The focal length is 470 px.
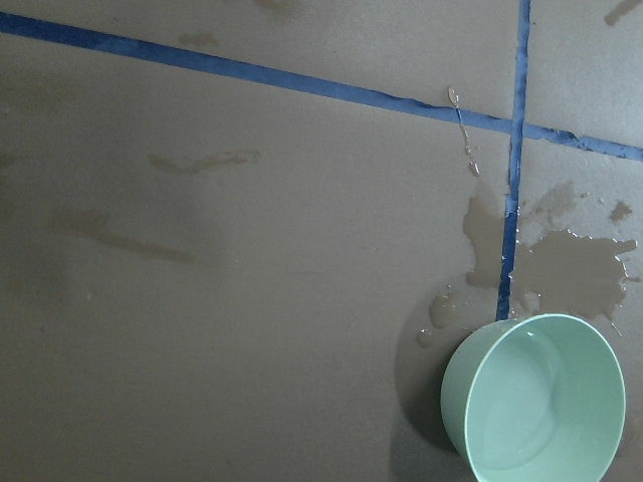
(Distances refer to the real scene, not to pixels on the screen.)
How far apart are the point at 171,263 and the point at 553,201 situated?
0.861 feet

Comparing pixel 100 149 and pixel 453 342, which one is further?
pixel 453 342

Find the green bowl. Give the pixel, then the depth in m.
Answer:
(532, 403), 0.318 m

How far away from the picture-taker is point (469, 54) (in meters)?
0.31

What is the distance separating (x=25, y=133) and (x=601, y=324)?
39.1cm

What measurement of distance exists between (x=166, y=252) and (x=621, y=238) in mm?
326

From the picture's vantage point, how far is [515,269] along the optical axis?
1.063 feet

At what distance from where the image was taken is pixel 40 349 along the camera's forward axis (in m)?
0.24

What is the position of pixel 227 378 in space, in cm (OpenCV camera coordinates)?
(-5.3, 7.6, 26.5)

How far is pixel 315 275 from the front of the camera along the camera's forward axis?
28.0 cm

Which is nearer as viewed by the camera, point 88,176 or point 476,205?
point 88,176

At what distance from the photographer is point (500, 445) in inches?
12.21

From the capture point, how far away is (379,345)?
0.960ft

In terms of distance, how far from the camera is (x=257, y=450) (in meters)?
0.27

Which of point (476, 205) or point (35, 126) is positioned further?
point (476, 205)

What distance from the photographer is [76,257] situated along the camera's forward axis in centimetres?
24.1

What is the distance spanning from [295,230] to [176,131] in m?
0.09

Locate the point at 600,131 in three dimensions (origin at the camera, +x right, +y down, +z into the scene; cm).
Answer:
(20.7, -8.4, 34.7)
